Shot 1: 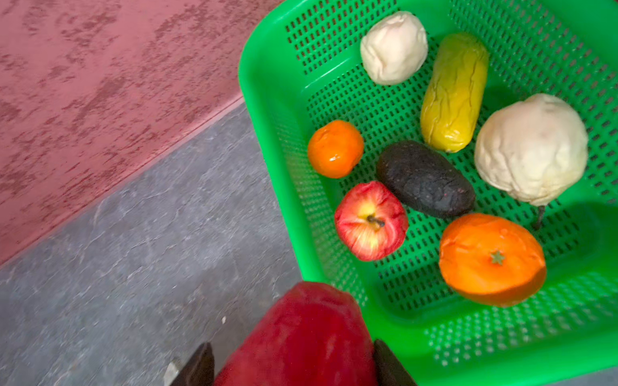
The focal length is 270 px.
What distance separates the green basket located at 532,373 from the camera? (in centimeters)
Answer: Approx. 16.2 cm.
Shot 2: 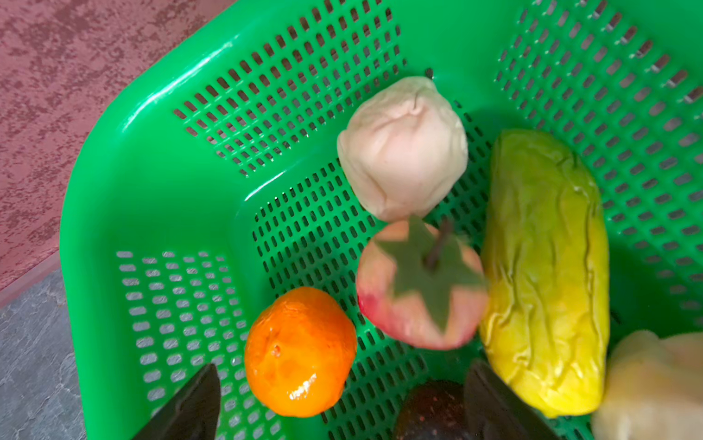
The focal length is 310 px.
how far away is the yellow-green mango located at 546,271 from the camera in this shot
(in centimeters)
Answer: Approx. 13.6 cm.
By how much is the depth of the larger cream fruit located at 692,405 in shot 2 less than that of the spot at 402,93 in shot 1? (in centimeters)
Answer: 22.8 cm.
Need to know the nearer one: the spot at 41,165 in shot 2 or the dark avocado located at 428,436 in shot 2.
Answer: The dark avocado located at 428,436 in shot 2.
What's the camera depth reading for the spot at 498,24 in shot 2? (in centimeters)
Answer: Approx. 16.5 cm.
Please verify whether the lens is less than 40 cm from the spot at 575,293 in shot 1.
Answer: Yep.
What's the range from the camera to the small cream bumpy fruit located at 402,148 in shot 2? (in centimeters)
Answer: Approx. 14.4 cm.
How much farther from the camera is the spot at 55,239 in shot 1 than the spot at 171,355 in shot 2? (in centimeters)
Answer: 35.6 cm.
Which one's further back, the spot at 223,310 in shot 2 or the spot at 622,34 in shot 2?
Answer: The spot at 223,310 in shot 2.
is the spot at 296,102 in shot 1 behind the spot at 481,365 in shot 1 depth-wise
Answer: Yep.
